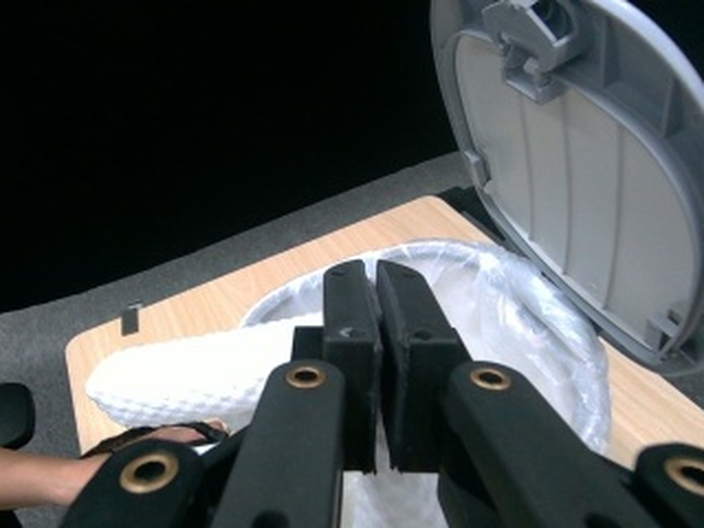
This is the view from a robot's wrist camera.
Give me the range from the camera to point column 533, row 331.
about 31.6 cm
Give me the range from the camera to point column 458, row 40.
about 25.3 cm
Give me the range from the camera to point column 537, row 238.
about 31.3 cm
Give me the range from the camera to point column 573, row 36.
about 16.1 cm
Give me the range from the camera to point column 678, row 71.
about 13.8 cm
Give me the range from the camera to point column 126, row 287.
about 149.1 cm
